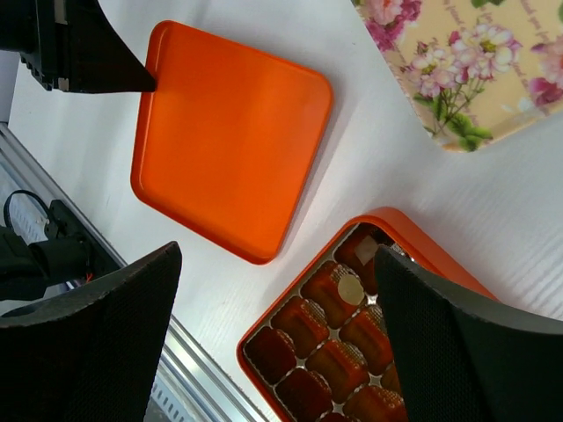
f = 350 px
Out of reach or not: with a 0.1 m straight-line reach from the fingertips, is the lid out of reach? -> yes
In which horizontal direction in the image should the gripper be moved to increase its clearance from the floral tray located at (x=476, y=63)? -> left
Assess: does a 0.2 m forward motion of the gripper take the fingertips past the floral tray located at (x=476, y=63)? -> yes
